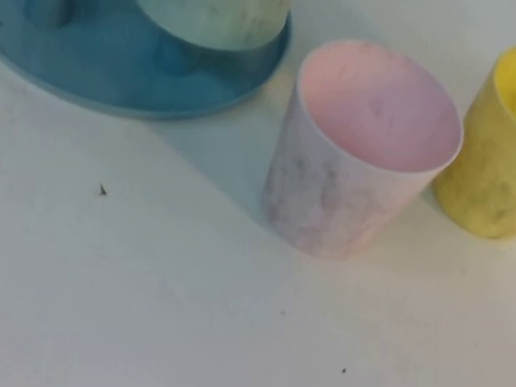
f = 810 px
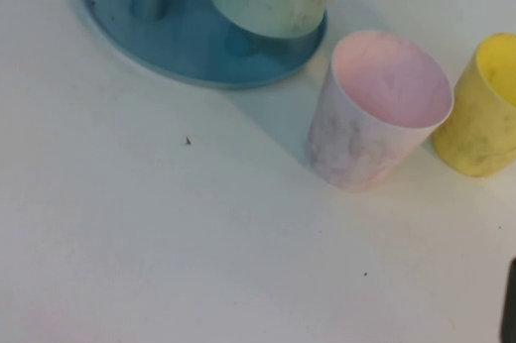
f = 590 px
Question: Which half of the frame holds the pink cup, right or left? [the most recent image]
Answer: right

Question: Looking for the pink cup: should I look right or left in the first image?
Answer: right

